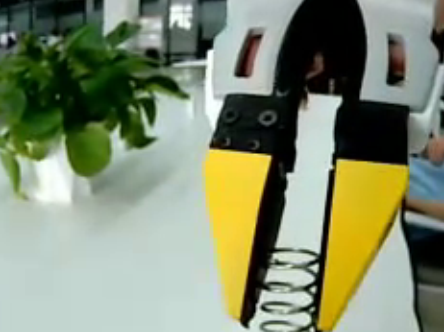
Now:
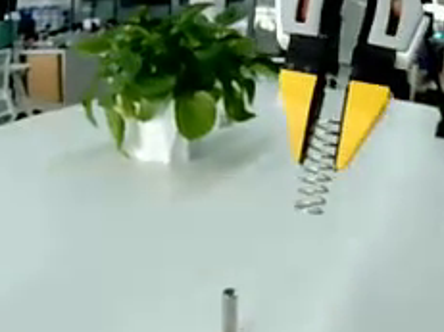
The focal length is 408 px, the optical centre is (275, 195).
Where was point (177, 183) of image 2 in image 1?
[81, 224]
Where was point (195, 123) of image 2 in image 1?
[89, 160]
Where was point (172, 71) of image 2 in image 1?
[59, 105]
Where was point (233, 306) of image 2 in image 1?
out of view
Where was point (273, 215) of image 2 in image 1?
[181, 257]
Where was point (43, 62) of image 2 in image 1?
out of view
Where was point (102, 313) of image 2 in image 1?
out of view
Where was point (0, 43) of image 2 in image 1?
out of view
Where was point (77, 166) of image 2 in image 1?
out of view
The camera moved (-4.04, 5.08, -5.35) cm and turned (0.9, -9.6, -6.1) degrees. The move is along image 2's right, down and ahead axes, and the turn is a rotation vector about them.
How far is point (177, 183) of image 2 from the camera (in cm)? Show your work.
Same point in image 1: (81, 224)
Lens distortion: too large to triangulate
Estimated depth ≈ 66.1 cm
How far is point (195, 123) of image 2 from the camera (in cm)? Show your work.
Same point in image 1: (89, 160)
Lens distortion: too large to triangulate
Estimated depth ≈ 67.0 cm
